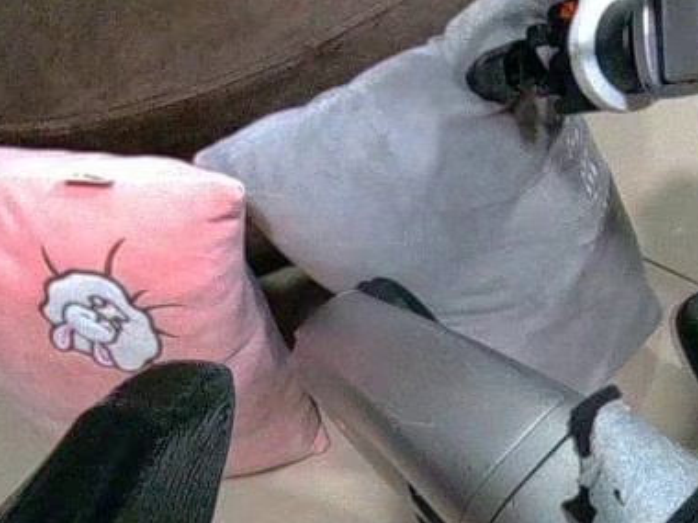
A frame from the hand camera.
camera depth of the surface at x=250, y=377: 0.529 m
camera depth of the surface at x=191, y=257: 0.424 m
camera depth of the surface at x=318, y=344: 0.412 m
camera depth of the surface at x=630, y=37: 0.345 m
